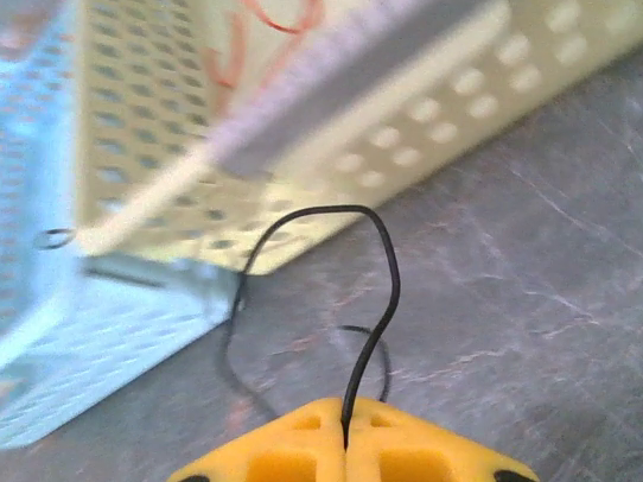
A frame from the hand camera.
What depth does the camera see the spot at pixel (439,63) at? 12.0 cm
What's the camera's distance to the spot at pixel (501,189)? 16.0 cm
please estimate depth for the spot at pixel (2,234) 35.4 cm
